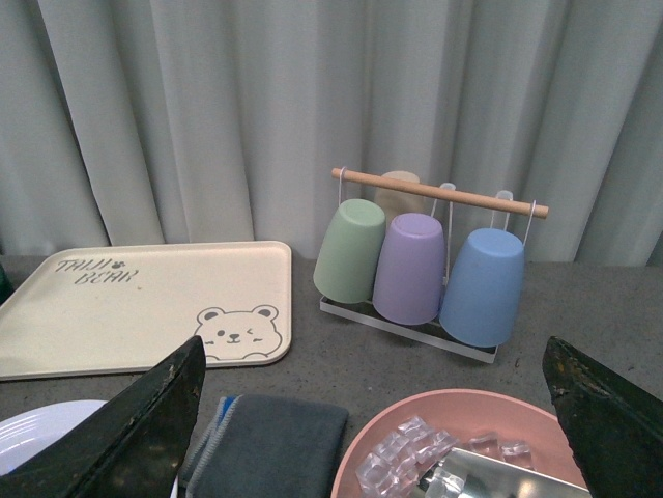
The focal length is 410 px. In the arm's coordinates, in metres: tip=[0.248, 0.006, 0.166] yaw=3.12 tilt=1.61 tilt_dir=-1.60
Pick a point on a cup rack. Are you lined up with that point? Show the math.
Cup rack: pixel (431, 332)
Where the gripper would land if it went straight down: below the picture
Gap right in the picture ≈ 0.108 m
Gap up in the picture ≈ 0.321 m
Picture right, in the arm's axes = (cos(yaw), sin(yaw)) = (cos(3.12), sin(3.12)) = (-1.000, 0.022)
Picture up, in the arm's axes = (-sin(yaw), cos(yaw)) = (-0.022, -1.000)
Move = gap right * picture right + gap up * picture up = 0.108 * (-1.000, 0.022) + 0.321 * (-0.022, -1.000) = (-0.115, -0.319) m
Target = tip + move = (0.248, 0.006) + (-0.115, -0.319) = (0.133, -0.313) m
Length of the move = sqrt((-0.115)^2 + (-0.319)^2) = 0.339 m
Lined up (within 0.02 m)? 0.339 >= 0.02, so no
